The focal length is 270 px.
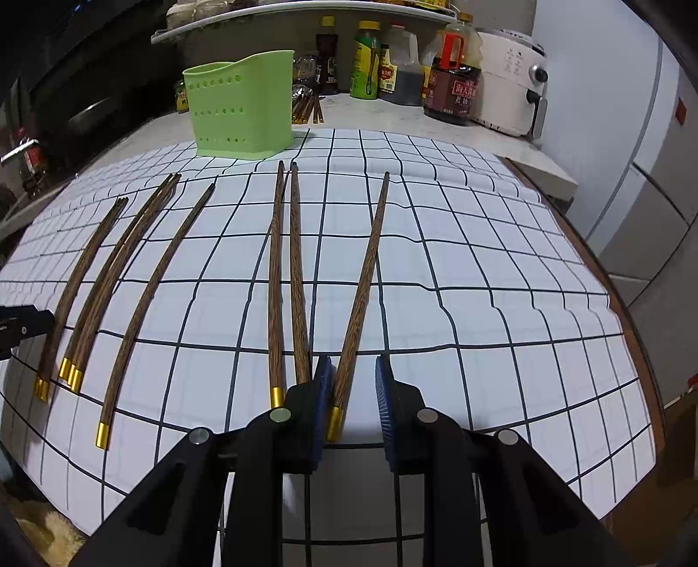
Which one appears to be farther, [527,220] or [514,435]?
[527,220]

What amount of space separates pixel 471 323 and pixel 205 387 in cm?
15.6

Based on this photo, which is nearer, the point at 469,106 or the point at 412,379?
the point at 412,379

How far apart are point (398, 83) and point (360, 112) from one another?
0.648ft

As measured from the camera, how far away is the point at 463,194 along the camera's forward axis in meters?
0.255

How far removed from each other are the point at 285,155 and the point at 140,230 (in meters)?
0.192

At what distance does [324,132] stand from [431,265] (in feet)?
1.003

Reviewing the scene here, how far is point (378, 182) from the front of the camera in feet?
0.820

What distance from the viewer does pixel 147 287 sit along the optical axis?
5.95 inches

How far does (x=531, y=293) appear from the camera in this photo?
0.570 ft

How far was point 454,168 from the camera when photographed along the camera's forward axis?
0.288 m

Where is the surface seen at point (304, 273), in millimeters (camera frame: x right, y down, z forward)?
(-31, -15, 169)

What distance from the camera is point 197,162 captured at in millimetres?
282

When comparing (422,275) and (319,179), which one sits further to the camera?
(319,179)

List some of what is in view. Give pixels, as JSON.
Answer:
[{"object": "white appliance", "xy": [511, 79]}]

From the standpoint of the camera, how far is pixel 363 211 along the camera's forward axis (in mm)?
217

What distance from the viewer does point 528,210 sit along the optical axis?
0.258 meters

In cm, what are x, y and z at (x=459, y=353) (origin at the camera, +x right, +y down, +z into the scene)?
(6.0, 3.1, 14.0)
